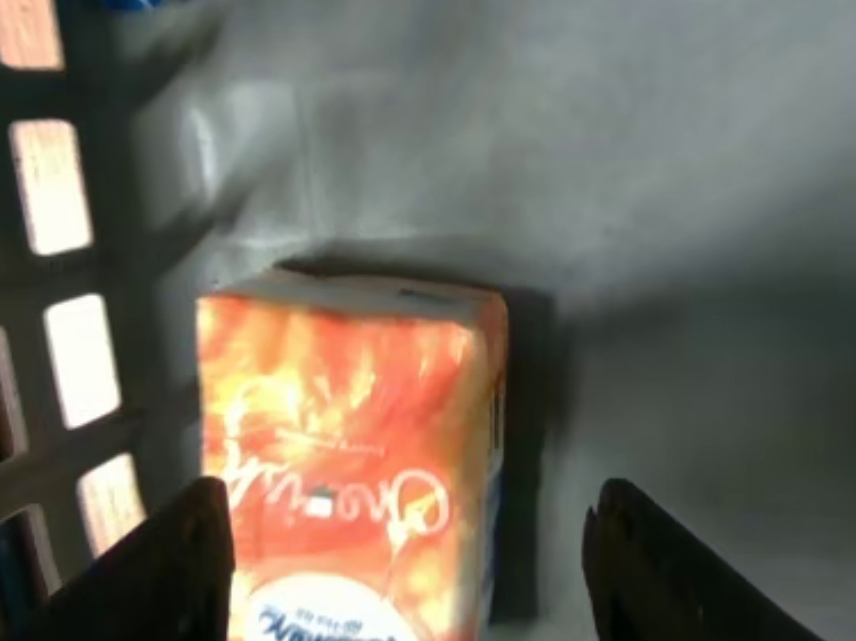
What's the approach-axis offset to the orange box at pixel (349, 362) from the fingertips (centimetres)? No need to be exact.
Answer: 3
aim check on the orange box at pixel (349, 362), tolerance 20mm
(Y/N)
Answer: Y
